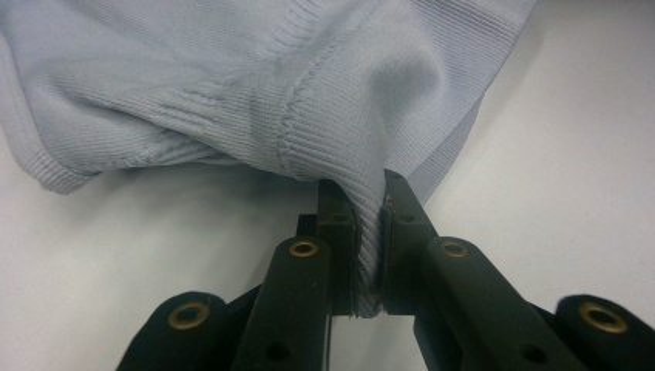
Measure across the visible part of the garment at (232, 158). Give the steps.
Actual span ≈ 15.1 cm
Endpoints: (16, 158), (454, 158)
Span in pixels = 454 - 16 = 438 px
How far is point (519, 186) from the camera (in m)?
0.141
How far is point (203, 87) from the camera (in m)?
0.099
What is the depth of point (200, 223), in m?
0.137
